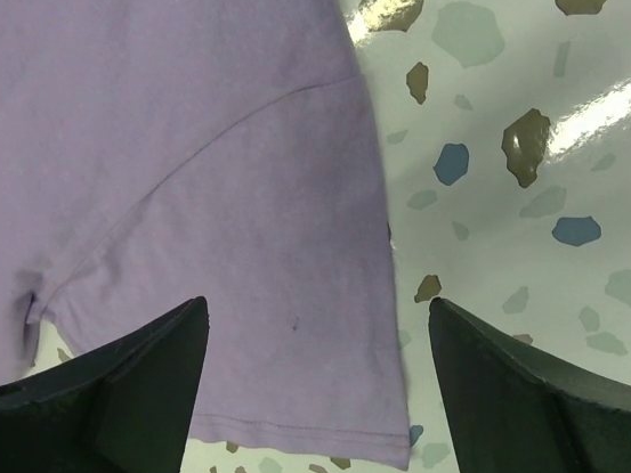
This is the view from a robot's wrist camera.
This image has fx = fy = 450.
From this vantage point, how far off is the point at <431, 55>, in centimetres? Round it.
about 16 cm

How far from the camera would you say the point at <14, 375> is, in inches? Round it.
about 12 in

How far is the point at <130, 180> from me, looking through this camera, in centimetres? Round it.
about 21 cm

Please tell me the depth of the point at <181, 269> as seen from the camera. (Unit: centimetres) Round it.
about 22 cm

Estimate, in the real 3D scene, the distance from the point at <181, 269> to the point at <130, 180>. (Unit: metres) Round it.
about 0.05 m

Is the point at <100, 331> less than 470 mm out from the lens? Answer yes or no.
yes

